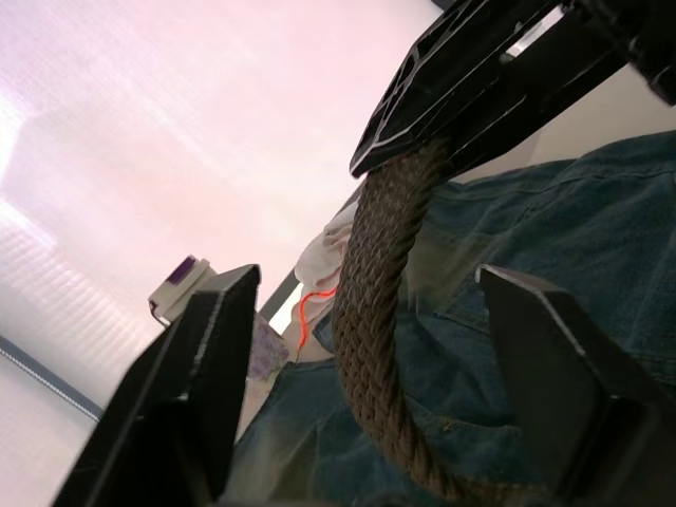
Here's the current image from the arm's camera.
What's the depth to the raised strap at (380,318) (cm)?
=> 12.0
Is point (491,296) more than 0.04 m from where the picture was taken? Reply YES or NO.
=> YES
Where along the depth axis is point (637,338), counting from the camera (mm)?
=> 186
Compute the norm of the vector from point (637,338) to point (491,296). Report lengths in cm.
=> 13.6
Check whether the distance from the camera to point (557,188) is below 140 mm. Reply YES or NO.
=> NO
